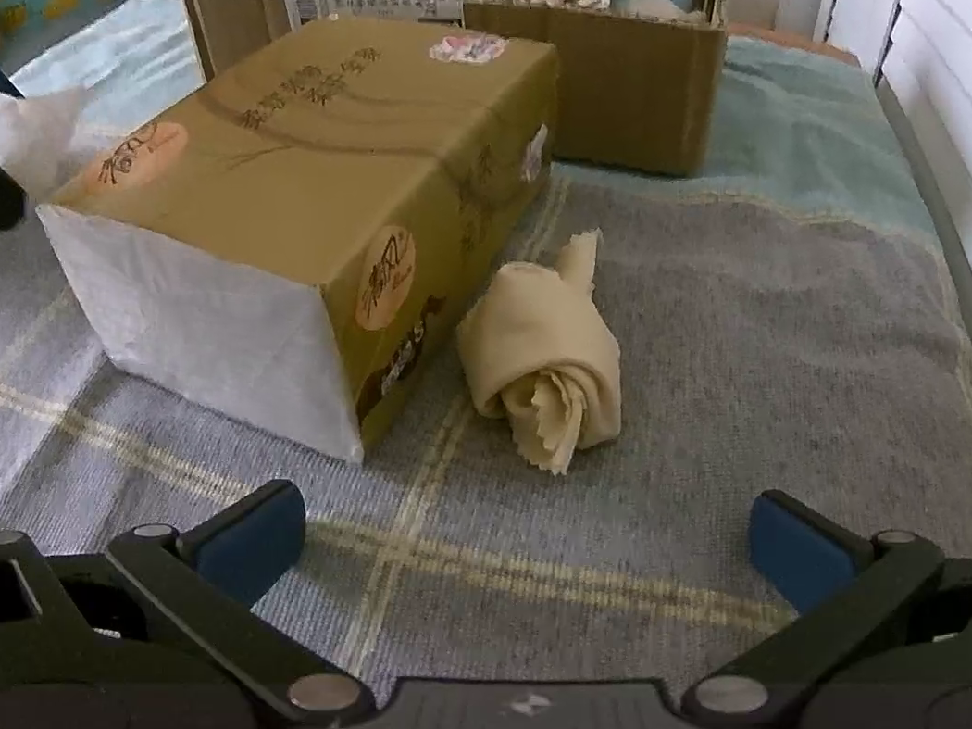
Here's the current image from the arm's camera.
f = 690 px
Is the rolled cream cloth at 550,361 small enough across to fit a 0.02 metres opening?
No
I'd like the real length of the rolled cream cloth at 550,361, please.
Approx. 0.053 metres
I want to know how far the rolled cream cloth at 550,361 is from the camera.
Approx. 0.150 metres
